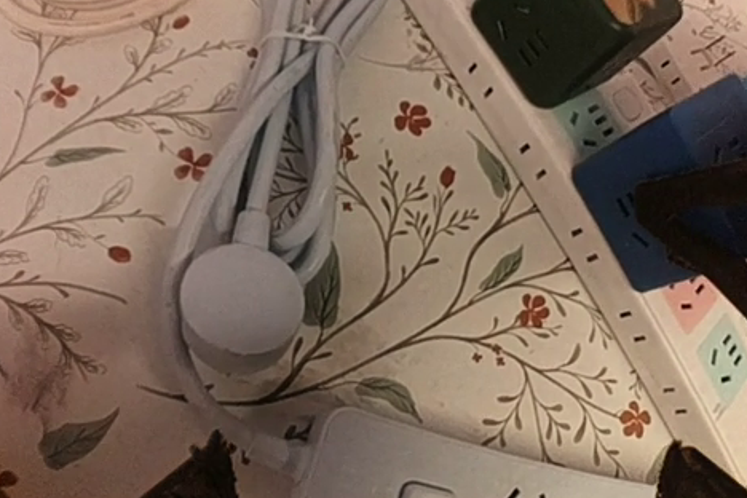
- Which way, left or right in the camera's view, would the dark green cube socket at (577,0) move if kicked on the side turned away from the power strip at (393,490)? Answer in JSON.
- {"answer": "left"}
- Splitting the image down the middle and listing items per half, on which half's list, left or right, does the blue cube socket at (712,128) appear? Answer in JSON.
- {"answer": "right"}
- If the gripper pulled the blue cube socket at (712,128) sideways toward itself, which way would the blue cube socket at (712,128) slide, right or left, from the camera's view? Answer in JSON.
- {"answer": "left"}
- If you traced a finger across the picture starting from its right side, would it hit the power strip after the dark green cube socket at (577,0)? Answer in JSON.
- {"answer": "yes"}
